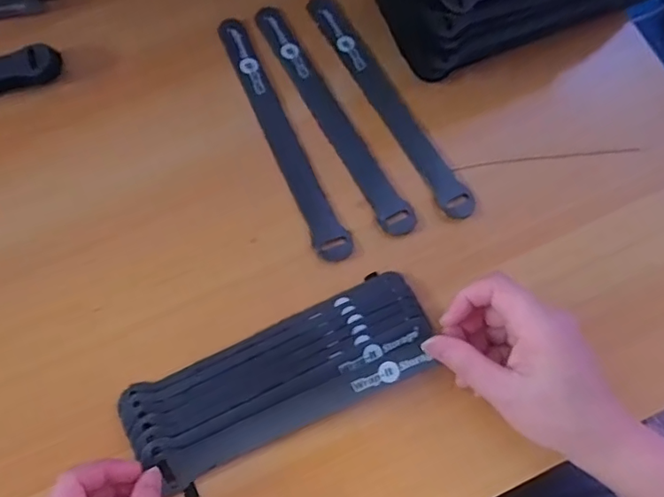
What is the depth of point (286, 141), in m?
0.387
